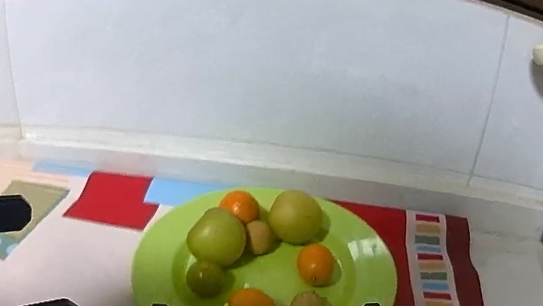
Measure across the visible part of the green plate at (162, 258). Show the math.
Physical size ≈ 21.2 cm
Opposite edges: (131, 270), (394, 294)
Size in the image = √((394 - 131)² + (294 - 270)²) = 264 px
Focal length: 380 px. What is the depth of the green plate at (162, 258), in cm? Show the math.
Depth = focal length × physical size / size in the image = 380 × 21.2 / 264 = 30.5 cm
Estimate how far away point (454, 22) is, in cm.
29.9
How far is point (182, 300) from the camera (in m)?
0.280
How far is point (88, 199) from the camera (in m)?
0.403
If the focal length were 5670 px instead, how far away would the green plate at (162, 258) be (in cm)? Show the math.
Depth = focal length × physical size / size in the image = 5670 × 21.2 / 264 = 455.3 cm
